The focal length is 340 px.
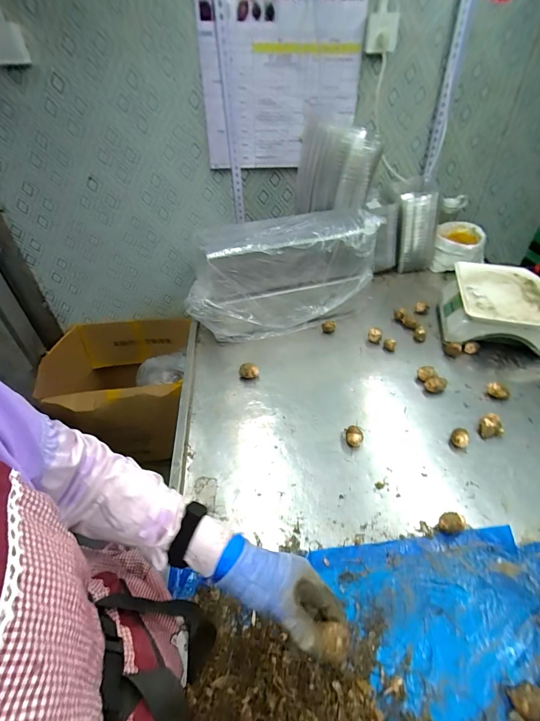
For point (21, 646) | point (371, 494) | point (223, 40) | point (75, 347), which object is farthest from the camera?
point (75, 347)

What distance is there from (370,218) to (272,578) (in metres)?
0.82

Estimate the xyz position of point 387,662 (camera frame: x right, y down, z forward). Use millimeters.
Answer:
(155, 397, 451)

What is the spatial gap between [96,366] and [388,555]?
4.926ft

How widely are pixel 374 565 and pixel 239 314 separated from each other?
1.990 feet

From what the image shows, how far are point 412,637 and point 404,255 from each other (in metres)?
1.04

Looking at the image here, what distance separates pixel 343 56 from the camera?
0.98m

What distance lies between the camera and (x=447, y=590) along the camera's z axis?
1.669 ft

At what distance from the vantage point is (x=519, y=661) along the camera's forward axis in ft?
1.46

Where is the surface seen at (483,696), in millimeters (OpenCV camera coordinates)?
(263, 414, 422)

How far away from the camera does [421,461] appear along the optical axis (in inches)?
26.44

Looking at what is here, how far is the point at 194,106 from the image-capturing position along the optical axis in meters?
1.07

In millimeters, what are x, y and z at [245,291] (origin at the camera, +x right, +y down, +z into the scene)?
(-64, -177, 880)

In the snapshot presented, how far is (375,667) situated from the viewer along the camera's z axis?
1.470 feet

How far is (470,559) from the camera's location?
537 millimetres

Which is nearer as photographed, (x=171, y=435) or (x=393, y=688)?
(x=393, y=688)

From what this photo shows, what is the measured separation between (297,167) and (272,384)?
779 millimetres

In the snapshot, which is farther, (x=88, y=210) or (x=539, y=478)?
(x=88, y=210)

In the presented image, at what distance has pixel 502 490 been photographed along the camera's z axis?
623 mm

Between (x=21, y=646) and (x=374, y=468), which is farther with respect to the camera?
(x=374, y=468)

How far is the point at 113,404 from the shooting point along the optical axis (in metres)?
1.25

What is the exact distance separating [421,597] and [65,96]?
1.53m

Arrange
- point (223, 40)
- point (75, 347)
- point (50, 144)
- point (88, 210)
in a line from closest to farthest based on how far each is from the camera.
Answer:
point (223, 40), point (50, 144), point (88, 210), point (75, 347)
